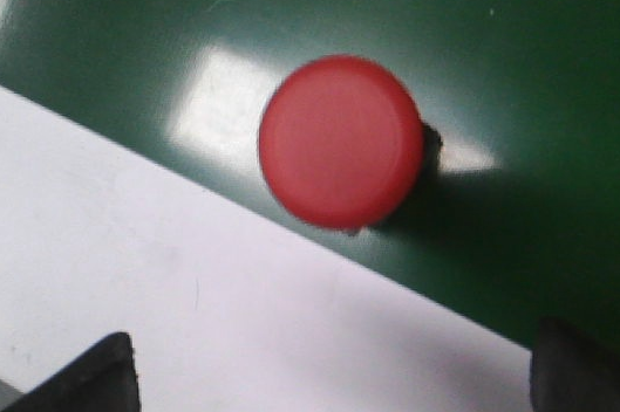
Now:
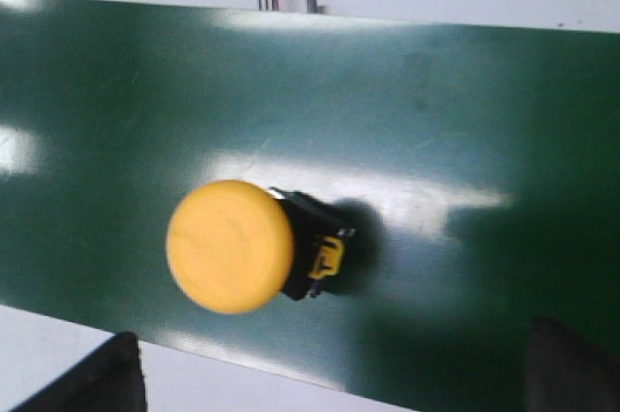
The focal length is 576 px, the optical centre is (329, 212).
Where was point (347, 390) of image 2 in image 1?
[464, 311]
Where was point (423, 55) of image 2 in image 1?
out of view
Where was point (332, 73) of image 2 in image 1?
out of view
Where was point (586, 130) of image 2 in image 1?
out of view
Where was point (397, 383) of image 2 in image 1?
[528, 317]
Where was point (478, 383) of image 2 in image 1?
out of view
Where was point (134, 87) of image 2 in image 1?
out of view
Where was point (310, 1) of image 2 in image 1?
out of view
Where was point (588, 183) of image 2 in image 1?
out of view
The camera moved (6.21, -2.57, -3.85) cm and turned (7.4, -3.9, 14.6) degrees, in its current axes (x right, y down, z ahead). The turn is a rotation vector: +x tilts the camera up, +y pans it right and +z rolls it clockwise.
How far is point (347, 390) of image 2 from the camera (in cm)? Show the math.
Match in image 1: (464, 311)
Lens distortion: small
Without the rotation = (464, 311) rotated by (-7.4, 3.9, -14.6) degrees = (542, 347)
Parallax in x = 542 - 347 = 195 px
Pixels from centre = 542 - 329 = 213 px
Depth = (focal length · move right - pixels from centre · move ahead) / parallax = (576 · 6.21 - 213 · (-3.85)) / 195 = (3576.96 - (-820.05)) / 195 = 4397.01 / 195 = 22.5 cm
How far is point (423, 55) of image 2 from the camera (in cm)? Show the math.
Match in image 1: out of view, so can't triangulate
Depth by eye ≈ 21.9 cm
